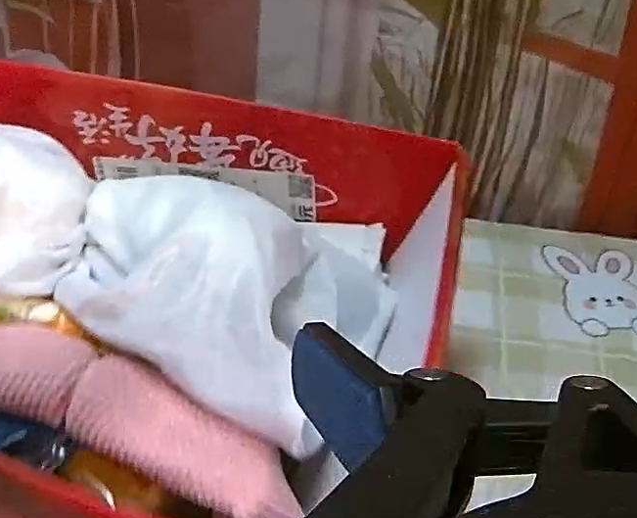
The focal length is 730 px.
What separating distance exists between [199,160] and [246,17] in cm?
22.1

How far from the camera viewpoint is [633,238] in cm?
58.1

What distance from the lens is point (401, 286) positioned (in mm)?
350

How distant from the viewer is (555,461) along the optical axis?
0.077 meters

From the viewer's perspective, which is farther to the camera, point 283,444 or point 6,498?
point 283,444

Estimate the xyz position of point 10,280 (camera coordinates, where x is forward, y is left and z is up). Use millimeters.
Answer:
(285, 127, -11)

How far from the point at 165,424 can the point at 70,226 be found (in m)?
0.106

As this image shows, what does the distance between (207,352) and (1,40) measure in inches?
19.67

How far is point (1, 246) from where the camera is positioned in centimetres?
28.7

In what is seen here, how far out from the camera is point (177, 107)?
1.217 feet

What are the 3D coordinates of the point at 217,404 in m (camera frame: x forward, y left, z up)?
(0.268, 0.036, -0.055)

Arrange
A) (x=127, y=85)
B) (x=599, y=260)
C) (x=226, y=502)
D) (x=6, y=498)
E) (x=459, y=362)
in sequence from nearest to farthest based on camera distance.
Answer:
1. (x=6, y=498)
2. (x=226, y=502)
3. (x=127, y=85)
4. (x=459, y=362)
5. (x=599, y=260)

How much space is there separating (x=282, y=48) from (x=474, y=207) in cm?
20.5

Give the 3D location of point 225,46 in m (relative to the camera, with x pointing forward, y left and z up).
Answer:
(0.579, 0.073, 0.174)

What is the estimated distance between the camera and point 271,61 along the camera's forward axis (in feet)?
1.897

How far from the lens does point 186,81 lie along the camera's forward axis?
609 mm

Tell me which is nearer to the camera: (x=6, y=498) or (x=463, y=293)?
(x=6, y=498)

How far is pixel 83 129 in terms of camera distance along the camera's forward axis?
1.299 ft

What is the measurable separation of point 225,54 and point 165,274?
346mm

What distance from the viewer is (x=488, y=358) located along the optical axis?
43.1cm

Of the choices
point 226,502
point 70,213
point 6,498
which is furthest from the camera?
point 70,213

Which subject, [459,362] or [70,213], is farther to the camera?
[459,362]

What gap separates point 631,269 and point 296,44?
1.029 ft
